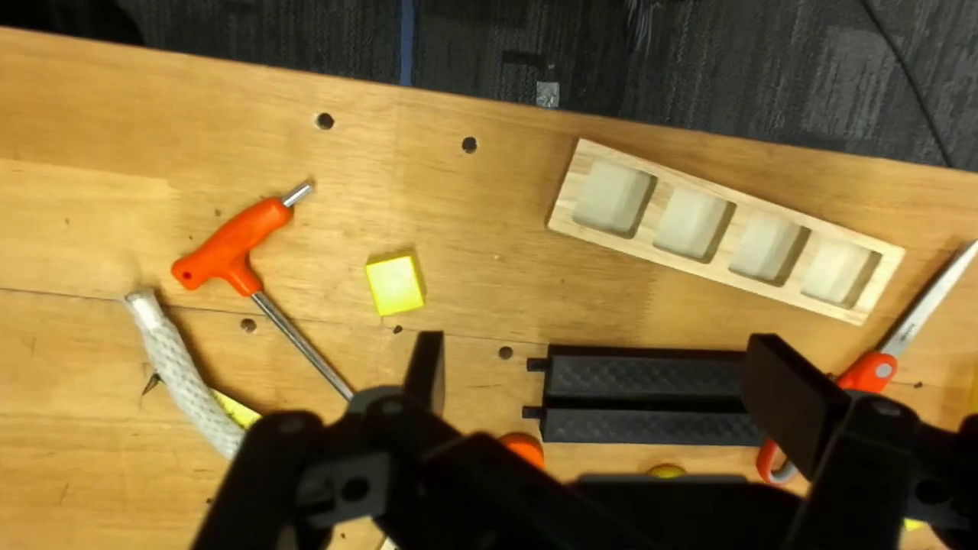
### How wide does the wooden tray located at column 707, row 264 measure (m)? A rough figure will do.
0.05 metres

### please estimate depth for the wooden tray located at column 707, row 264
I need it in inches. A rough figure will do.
13 inches

